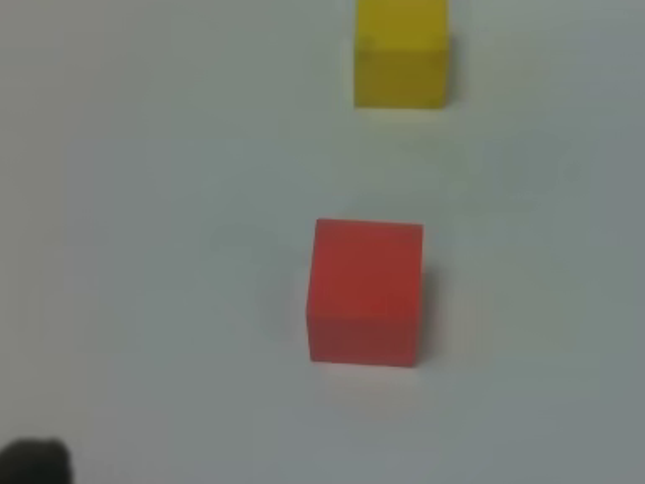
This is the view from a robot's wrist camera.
What is the distance between the camera and the yellow cube seen at (401,44) (mm)? Just the number.
427
Distance from camera to pixel (170,47): does it exceed 1000 mm? (yes/no)
no
Which sits further from the lens, the red cube seen at (367,292) or pixel (280,218)?
pixel (280,218)
Which is closest to the camera between pixel (485,481) and pixel (401,46)?
pixel (485,481)
If I'm looking through this camera, how far away is pixel (227,386) (mm)? Just the number.
386
Depth estimate for pixel (335,196), please. [mm] Just the number.
434
i need the depth for pixel (278,71)
[mm] Just the number.
475
